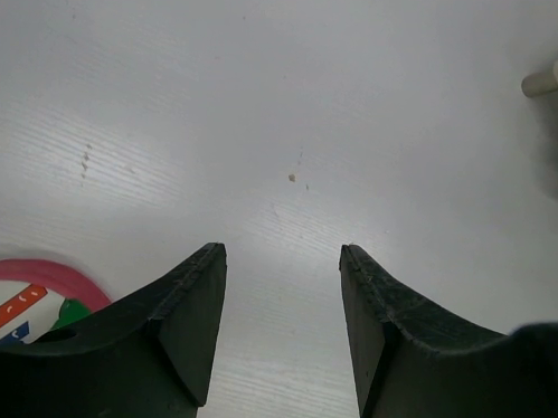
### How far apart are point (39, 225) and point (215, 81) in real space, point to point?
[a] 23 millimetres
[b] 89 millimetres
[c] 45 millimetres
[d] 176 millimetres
d

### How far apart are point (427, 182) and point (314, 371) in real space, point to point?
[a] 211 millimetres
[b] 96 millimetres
a

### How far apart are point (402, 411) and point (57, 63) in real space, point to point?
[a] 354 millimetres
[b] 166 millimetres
a

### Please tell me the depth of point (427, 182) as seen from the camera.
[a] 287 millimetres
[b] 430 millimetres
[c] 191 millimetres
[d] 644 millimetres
b

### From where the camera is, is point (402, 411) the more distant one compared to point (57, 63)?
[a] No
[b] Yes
a

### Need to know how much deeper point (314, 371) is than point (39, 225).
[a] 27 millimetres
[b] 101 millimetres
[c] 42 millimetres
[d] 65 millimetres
d

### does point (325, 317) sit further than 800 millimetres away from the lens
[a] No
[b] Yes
a

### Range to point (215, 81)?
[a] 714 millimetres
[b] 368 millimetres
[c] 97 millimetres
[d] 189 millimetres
b

